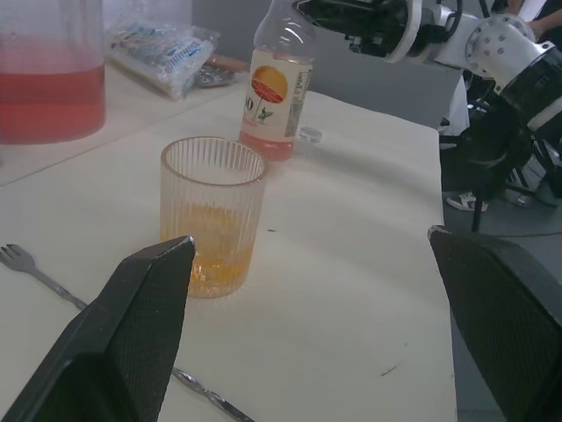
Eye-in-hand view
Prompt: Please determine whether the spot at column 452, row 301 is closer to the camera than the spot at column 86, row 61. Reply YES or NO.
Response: YES

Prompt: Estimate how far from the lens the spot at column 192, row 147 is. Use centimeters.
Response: about 24.1 cm

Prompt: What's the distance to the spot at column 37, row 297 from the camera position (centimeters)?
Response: about 21.8 cm

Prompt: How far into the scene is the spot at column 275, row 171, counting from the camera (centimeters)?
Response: about 41.9 cm

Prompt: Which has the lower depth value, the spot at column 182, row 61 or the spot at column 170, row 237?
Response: the spot at column 170, row 237

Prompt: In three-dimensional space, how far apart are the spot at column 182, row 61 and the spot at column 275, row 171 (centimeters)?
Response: about 26.7 cm

